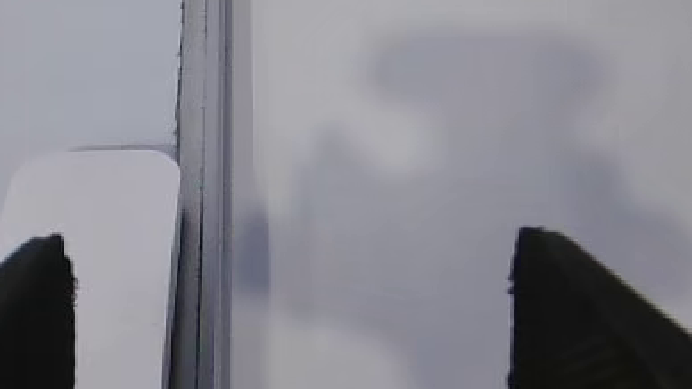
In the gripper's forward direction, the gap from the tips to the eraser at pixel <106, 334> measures 12.1 cm.
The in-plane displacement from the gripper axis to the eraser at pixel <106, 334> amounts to 5.5 cm left and 10.5 cm down.
